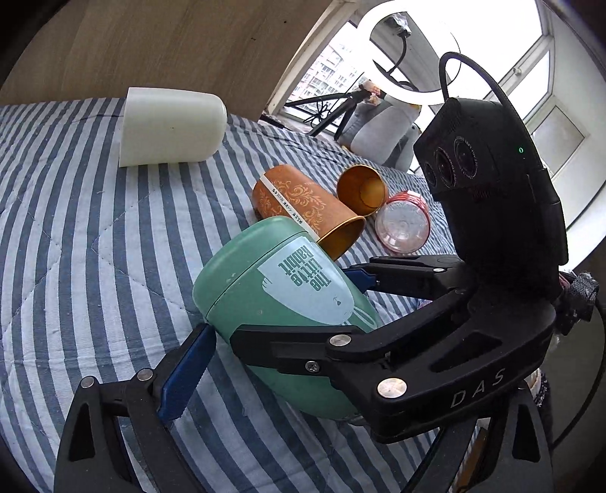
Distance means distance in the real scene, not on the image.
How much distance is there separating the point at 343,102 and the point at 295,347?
520 mm

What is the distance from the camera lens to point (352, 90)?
1.462ft

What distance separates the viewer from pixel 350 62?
388mm

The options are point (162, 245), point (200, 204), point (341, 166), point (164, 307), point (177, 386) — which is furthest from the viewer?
point (341, 166)

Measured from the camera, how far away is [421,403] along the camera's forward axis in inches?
1.74

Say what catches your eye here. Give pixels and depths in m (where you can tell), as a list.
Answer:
- clear red-rimmed cup (403, 224)
- small gold cup (361, 188): 0.331 m
- white cup (170, 127): 0.147 m
- ring light (412, 52)
- green cup (280, 303): 0.099 m

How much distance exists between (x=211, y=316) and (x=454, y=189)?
13.3cm

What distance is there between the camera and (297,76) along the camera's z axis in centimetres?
39.3

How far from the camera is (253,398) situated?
12.1 centimetres

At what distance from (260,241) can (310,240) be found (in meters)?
0.03

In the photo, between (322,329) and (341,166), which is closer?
(322,329)

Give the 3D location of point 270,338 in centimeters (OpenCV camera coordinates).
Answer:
(-1.3, 3.1, 8.7)

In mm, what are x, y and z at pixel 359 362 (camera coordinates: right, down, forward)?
(17, 33, 67)

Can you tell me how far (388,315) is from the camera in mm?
243

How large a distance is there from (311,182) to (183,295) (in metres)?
0.14

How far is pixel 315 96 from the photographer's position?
48.2cm

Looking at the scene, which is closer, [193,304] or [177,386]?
[177,386]

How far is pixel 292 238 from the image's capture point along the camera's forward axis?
0.11 metres
